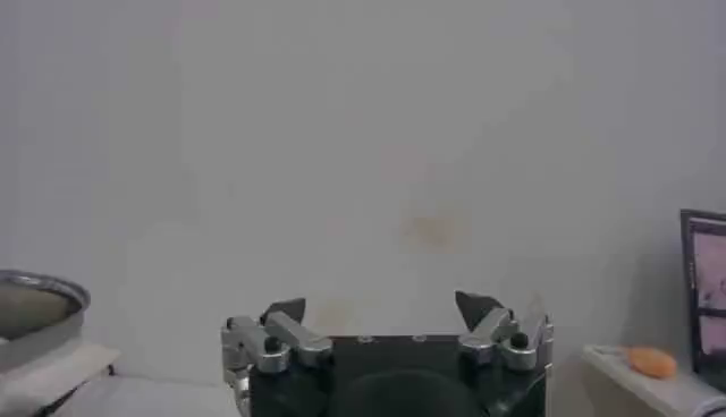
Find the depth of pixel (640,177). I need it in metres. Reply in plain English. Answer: From the viewpoint of this photo, pixel (640,177) is 0.626m away.
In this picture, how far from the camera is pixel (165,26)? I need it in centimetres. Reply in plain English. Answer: Pixel (165,26) is at a depth of 60.0cm.
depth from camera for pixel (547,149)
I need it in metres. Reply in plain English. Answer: Pixel (547,149) sits 0.621m from the camera.
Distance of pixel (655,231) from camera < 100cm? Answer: yes
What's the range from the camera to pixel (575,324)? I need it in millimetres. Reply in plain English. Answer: Measured from the camera, pixel (575,324) is 645mm away.
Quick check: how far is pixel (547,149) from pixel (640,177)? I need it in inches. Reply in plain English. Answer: As the crow flies, pixel (547,149) to pixel (640,177) is 6.7in.
